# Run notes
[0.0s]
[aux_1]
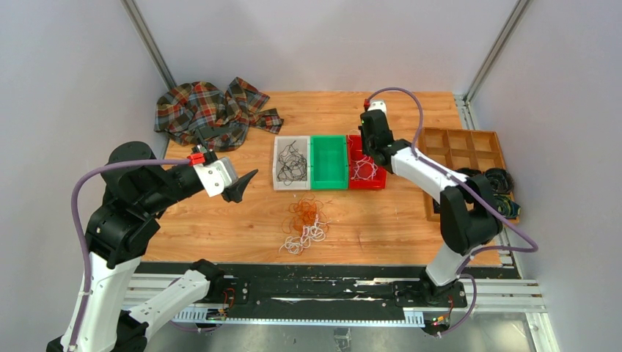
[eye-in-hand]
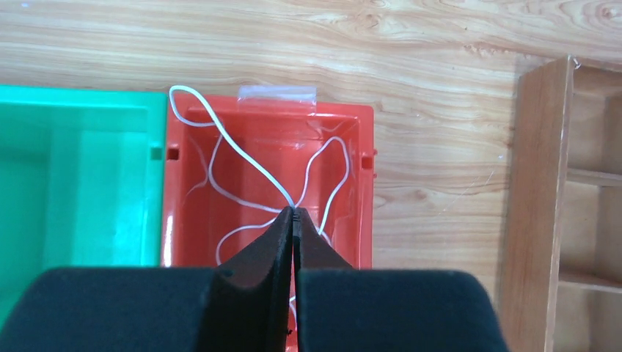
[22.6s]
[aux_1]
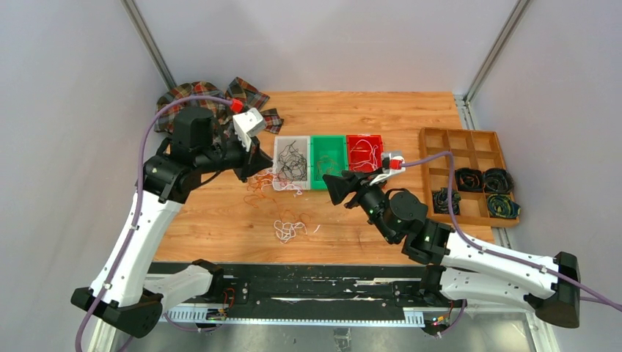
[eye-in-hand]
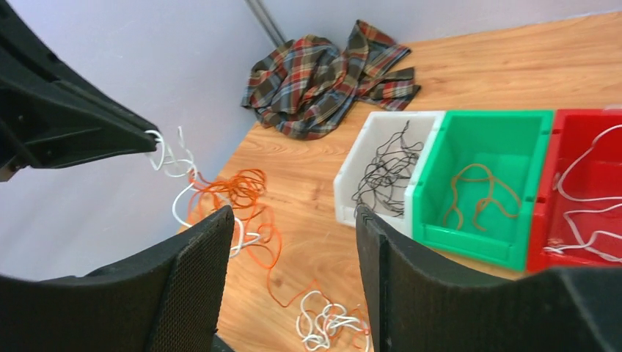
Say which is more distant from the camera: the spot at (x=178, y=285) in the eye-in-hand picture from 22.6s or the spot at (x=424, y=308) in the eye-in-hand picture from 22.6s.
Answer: spot at (x=178, y=285) in the eye-in-hand picture from 22.6s
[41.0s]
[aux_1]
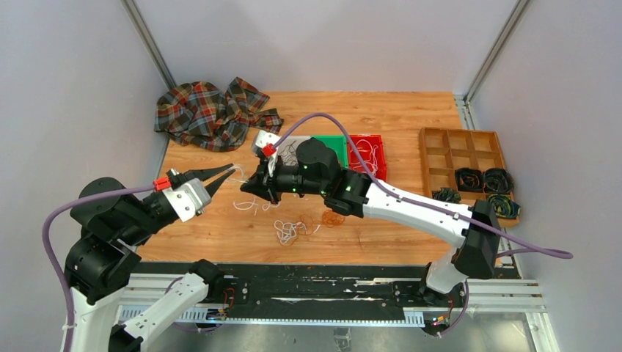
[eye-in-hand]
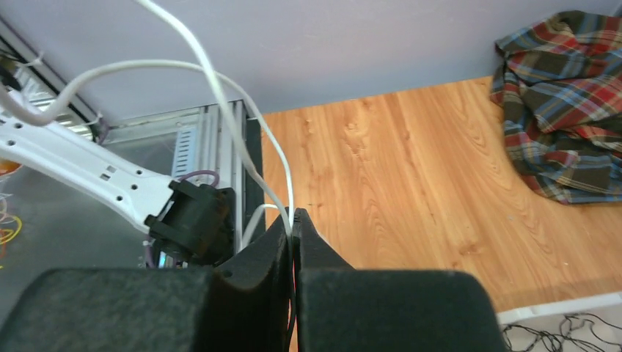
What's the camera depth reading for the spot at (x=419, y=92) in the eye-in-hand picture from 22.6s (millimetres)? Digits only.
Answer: 598
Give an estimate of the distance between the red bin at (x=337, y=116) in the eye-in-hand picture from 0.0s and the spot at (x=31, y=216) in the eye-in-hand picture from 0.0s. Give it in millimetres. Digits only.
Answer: 227
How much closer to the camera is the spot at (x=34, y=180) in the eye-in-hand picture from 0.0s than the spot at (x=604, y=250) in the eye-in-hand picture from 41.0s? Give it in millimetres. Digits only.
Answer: 189
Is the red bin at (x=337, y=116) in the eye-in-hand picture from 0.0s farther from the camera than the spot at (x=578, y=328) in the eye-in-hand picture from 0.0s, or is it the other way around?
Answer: spot at (x=578, y=328) in the eye-in-hand picture from 0.0s
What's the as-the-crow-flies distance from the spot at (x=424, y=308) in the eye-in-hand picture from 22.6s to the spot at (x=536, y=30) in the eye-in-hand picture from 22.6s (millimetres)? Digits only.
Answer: 669
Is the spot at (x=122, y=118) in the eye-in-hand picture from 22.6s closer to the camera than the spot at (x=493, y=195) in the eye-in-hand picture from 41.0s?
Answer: yes
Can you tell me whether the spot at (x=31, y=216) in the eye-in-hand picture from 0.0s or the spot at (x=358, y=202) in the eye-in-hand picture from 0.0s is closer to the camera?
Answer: spot at (x=358, y=202) in the eye-in-hand picture from 0.0s
